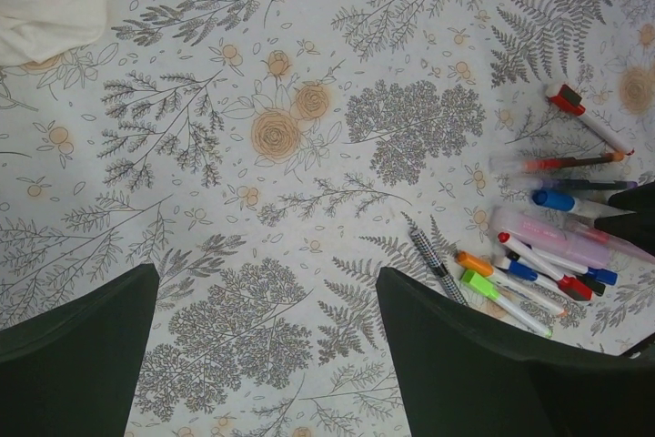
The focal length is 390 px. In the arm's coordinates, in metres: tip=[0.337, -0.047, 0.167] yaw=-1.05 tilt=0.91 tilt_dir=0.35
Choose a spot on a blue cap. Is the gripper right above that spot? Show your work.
Blue cap: at (551, 199)
Going straight down, the gripper lands at: (227, 250)
Offset right in the picture ~ 0.293 m
Offset up in the picture ~ 0.043 m
Picture right, in the arm's axes = (cos(yaw), sin(yaw)) = (cos(-1.05), sin(-1.05)) = (0.498, -0.867)
Picture up, in the arm's axes = (-sin(yaw), cos(yaw)) = (0.867, 0.498)
Move = offset right * picture right + offset up * picture up = 0.293 * (0.498, -0.867) + 0.043 * (0.867, 0.498) = (0.183, -0.233) m
New position = tip + move = (0.337, -0.047) + (0.183, -0.233) = (0.520, -0.280) m
Length of the move = sqrt(0.183**2 + (-0.233)**2) = 0.296 m
Lined up (within 0.02 m)? 0.296 >= 0.02, so no
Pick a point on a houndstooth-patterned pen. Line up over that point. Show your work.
Houndstooth-patterned pen: at (418, 236)
Going straight down, the gripper lands at: (227, 250)
Offset right in the picture ~ 0.162 m
Offset up in the picture ~ 0.010 m
Picture right, in the arm's axes = (cos(yaw), sin(yaw)) = (cos(-1.05), sin(-1.05)) = (0.498, -0.867)
Picture up, in the arm's axes = (-sin(yaw), cos(yaw)) = (0.867, 0.498)
Move = offset right * picture right + offset up * picture up = 0.162 * (0.498, -0.867) + 0.010 * (0.867, 0.498) = (0.089, -0.135) m
New position = tip + move = (0.337, -0.047) + (0.089, -0.135) = (0.426, -0.182) m
Length of the move = sqrt(0.089**2 + (-0.135)**2) = 0.162 m
Already lined up (within 0.02 m)? 0.162 >= 0.02, so no
